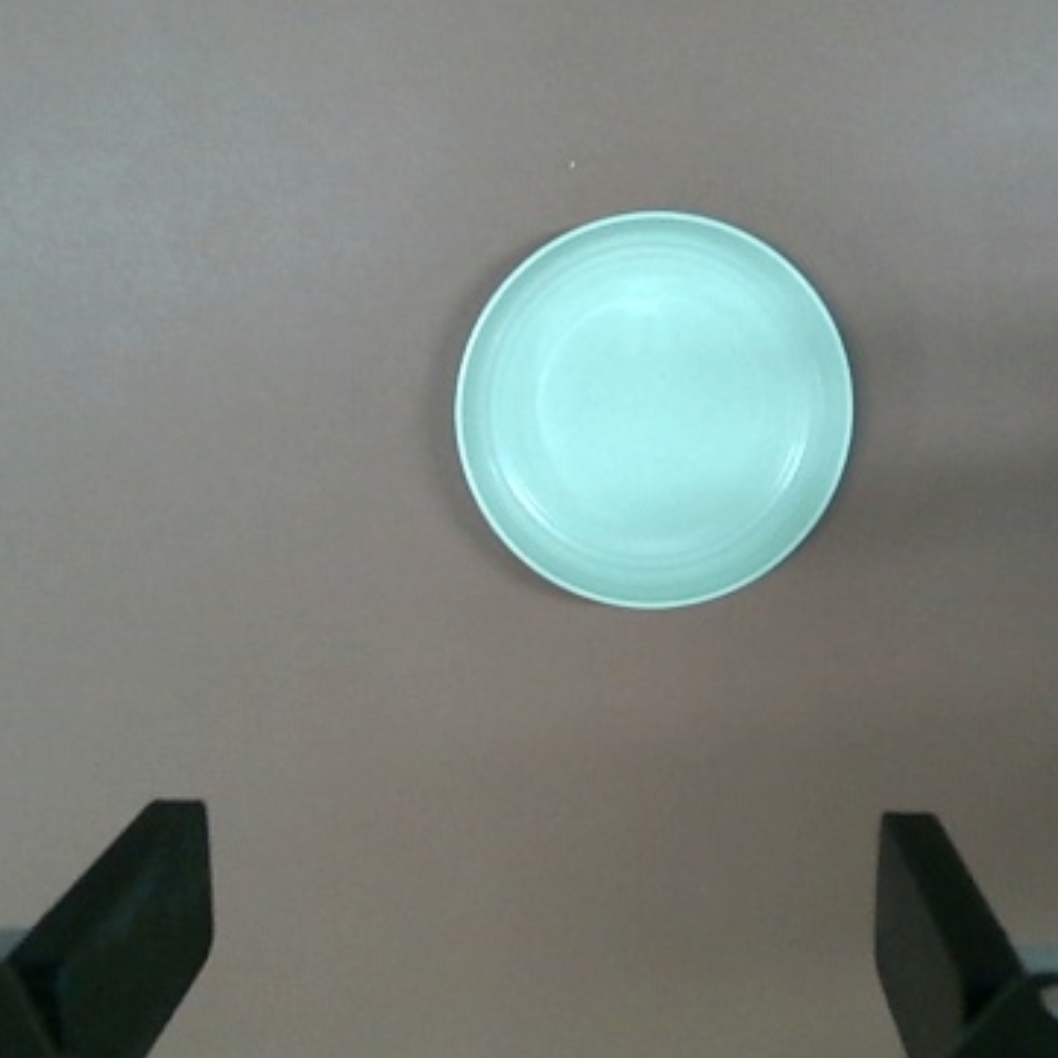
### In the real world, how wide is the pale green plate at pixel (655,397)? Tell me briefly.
Measured across, the pale green plate at pixel (655,397) comes to 18.3 centimetres.

